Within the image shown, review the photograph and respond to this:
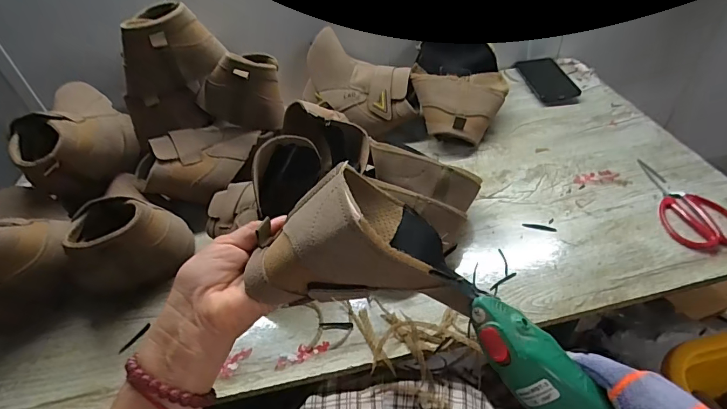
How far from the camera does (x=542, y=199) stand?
2.220 ft

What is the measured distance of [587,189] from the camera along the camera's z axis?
0.684 meters

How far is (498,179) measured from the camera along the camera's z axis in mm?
719

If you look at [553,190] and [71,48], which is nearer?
[553,190]

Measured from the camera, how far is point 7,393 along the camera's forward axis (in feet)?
1.685

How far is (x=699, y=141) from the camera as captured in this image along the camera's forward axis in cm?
135.5

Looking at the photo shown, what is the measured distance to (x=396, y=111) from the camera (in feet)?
2.586

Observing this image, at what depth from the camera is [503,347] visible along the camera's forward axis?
0.273 metres

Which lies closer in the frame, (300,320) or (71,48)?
(300,320)

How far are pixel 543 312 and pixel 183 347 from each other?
17.02 inches

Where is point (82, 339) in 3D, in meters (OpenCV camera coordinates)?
(-0.377, 0.180, 0.556)

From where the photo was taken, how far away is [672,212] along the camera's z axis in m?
0.628

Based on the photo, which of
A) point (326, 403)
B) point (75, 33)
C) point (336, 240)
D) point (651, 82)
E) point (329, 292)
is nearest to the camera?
point (336, 240)

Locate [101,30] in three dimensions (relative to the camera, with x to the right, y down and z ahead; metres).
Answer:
(-0.557, -0.369, 0.881)

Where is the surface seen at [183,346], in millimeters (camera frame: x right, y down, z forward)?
(-124, 98, 286)

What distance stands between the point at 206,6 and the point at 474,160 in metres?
0.622

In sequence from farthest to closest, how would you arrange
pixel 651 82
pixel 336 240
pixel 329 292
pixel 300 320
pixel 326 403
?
pixel 651 82
pixel 300 320
pixel 326 403
pixel 329 292
pixel 336 240

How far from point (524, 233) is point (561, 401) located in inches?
15.02

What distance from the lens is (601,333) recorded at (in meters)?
1.010

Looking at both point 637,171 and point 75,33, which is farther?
point 75,33

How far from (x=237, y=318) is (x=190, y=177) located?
419 mm

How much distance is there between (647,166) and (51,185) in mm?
959

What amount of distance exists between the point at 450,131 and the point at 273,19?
50.1cm
